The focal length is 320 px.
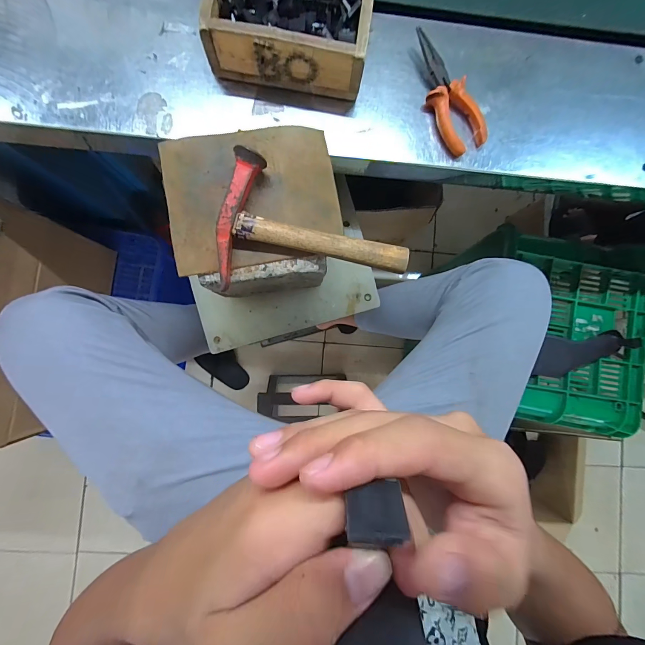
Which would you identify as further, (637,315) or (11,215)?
(637,315)

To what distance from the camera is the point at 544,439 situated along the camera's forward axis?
3.418 feet

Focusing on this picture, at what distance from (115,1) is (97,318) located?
390 mm

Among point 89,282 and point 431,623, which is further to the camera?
point 89,282

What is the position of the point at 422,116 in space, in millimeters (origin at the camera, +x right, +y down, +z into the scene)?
(130, -267, 408)

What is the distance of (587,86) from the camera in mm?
433

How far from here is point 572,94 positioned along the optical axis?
429 millimetres

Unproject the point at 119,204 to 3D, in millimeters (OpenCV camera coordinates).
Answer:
(-532, -309, 825)

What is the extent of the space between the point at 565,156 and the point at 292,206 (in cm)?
37.5

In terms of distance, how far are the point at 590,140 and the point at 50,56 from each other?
2.258 ft

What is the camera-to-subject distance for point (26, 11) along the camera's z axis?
393 mm

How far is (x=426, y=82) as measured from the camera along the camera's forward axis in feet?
1.35

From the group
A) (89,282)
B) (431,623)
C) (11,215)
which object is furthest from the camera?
(89,282)

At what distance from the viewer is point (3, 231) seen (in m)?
0.54

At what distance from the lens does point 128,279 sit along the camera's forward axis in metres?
0.84

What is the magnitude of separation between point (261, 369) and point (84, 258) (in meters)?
0.63

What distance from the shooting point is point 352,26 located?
348 mm

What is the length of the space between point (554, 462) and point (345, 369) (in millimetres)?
746

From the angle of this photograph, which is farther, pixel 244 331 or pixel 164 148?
pixel 244 331

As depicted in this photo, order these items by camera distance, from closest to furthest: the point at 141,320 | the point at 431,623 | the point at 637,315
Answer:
the point at 431,623 → the point at 141,320 → the point at 637,315

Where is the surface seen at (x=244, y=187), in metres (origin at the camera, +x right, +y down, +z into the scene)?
(-0.081, -0.140, 0.327)

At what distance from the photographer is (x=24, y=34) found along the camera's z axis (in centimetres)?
38.3

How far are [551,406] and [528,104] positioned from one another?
550 millimetres
